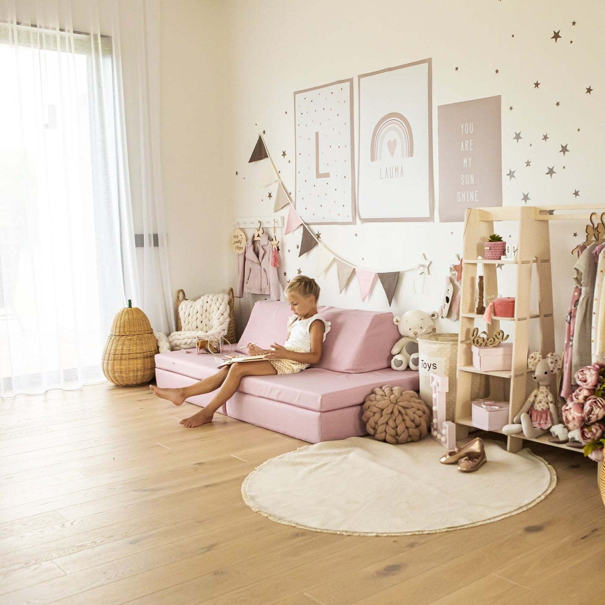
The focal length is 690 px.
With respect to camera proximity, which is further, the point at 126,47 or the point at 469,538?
the point at 126,47

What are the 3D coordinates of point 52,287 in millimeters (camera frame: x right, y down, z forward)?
(-1634, -96, 4508)

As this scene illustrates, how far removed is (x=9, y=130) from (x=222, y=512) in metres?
3.04

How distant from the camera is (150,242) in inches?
194

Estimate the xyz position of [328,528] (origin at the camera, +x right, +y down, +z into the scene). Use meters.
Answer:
(0.09, 0.76, 2.32)

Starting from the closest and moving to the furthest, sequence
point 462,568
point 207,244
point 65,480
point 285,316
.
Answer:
point 462,568 < point 65,480 < point 285,316 < point 207,244

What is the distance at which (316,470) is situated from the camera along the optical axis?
288cm

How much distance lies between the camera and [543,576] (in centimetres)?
197

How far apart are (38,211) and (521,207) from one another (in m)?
3.04

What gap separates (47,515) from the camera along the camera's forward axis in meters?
2.51

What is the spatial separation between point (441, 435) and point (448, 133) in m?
1.54

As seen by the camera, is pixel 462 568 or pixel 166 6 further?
pixel 166 6

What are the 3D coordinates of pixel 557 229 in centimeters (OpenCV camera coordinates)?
(117, -33, 317)

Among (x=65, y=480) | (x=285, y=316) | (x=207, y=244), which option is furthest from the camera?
(x=207, y=244)

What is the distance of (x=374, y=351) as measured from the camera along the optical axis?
3754mm

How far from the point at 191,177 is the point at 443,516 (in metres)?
3.47

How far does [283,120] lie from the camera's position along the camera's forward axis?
4676mm

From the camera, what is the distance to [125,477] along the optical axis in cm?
290

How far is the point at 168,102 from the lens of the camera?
5.00 m

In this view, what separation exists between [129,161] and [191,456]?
2468 mm

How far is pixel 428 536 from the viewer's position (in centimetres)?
226

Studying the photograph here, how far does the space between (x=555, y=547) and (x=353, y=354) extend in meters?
1.70

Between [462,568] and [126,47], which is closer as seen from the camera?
[462,568]
